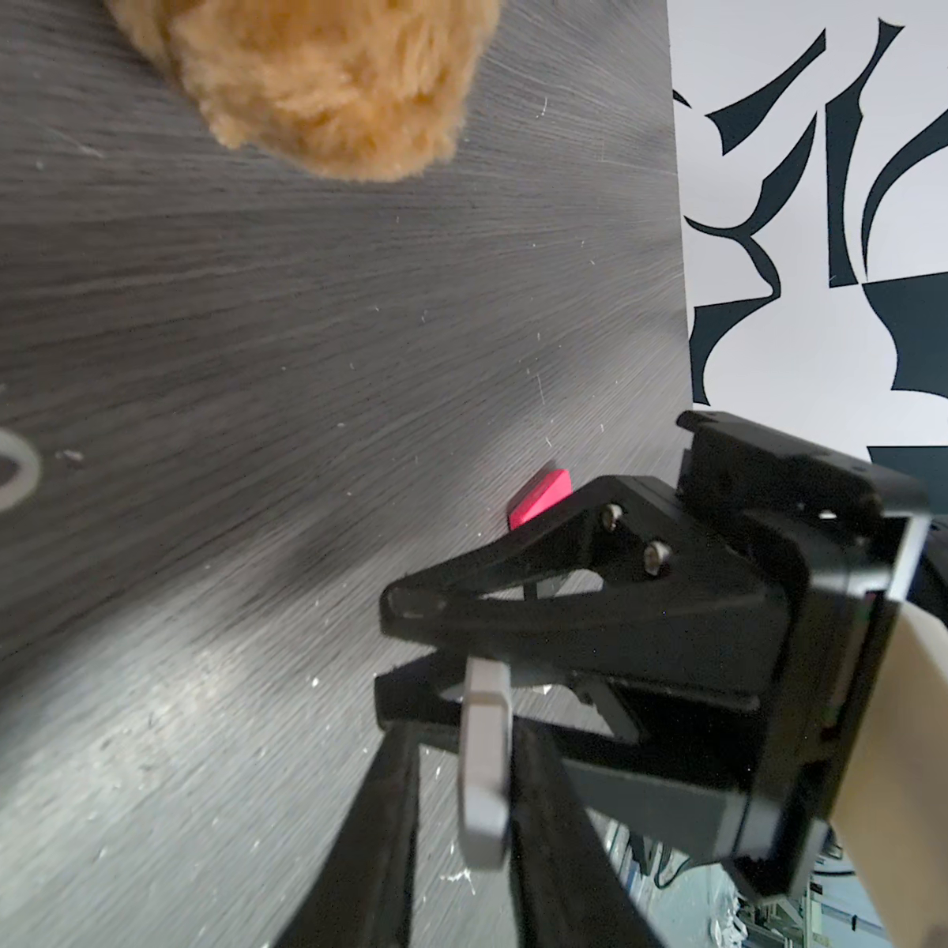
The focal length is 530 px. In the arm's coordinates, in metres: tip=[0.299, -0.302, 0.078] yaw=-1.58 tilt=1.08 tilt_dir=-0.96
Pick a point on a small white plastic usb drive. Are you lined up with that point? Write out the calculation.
Small white plastic usb drive: at (483, 764)
Going straight down, the gripper lands at: (244, 688)
Offset right in the picture ≈ -0.008 m (measured parallel to the ground, though from here the point appears right of the landing spot)
Offset up in the picture ≈ 0.004 m
Picture right, in the arm's axes = (cos(yaw), sin(yaw)) = (cos(-1.58), sin(-1.58)) = (-0.009, -1.000)
Picture up, in the arm's axes = (-sin(yaw), cos(yaw)) = (1.000, -0.009)
Move = offset right × picture right + offset up × picture up = -0.008 × (-0.009, -1.000) + 0.004 × (1.000, -0.009) = (0.004, 0.008) m
Target = tip + move = (0.299, -0.302) + (0.004, 0.008) = (0.303, -0.294) m
Distance to move = √(0.004² + 0.008²) = 0.009 m
Lined up (within 0.02 m)? 0.009 < 0.02, so yes
